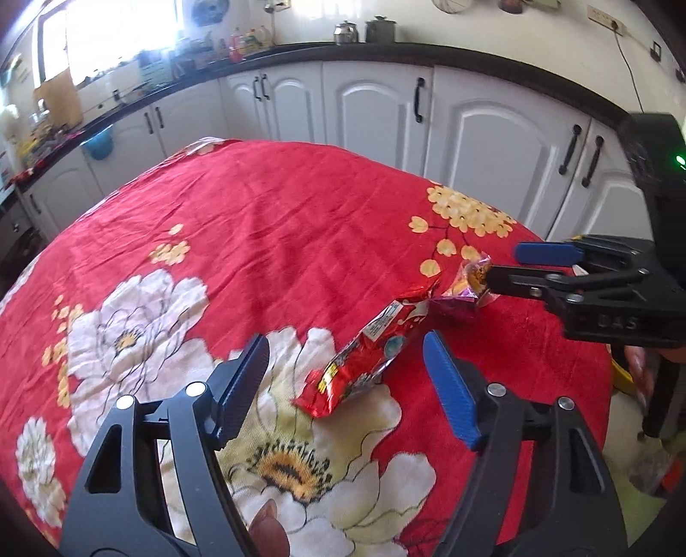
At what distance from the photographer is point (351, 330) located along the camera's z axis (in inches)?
6.16

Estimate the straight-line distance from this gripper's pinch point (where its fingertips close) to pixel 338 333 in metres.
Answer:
0.025

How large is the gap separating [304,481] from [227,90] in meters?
1.596

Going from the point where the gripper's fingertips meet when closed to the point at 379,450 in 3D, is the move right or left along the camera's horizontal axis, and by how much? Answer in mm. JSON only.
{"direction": "right", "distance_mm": 18}

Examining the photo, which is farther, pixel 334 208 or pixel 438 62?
pixel 438 62

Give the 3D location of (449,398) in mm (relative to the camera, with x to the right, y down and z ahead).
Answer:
(37, 43, 78)

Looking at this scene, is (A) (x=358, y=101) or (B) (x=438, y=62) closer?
(B) (x=438, y=62)

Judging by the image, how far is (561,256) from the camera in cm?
15.0

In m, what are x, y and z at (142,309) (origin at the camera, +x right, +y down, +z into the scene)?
(-0.158, 0.029, 0.165)

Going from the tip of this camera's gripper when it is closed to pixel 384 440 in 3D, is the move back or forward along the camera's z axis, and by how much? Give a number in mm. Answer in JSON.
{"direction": "back", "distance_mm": 20}

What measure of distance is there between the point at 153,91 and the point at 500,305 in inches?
75.46

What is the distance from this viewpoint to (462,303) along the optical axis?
0.140 metres

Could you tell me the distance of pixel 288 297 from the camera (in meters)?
0.174

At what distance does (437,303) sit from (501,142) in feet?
1.869

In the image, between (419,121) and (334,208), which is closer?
(334,208)

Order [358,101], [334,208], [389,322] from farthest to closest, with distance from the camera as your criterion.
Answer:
1. [358,101]
2. [334,208]
3. [389,322]

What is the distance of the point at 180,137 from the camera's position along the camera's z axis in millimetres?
1095

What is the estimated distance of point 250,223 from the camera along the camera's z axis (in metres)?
0.230

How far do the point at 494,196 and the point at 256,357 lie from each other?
0.691 meters

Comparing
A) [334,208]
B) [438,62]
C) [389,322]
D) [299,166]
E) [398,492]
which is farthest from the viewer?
[438,62]

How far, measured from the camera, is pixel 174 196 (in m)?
0.288

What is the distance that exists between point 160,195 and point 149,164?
1152mm

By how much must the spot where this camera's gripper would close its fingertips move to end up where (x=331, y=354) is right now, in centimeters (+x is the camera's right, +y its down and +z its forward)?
(-0.6, 1.2, 1.5)

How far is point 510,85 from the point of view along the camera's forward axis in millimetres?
374

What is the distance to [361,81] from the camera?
24.98 inches

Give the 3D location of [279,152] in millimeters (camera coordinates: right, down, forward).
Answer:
(-86, -164, 328)

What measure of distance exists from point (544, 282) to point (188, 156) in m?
0.530
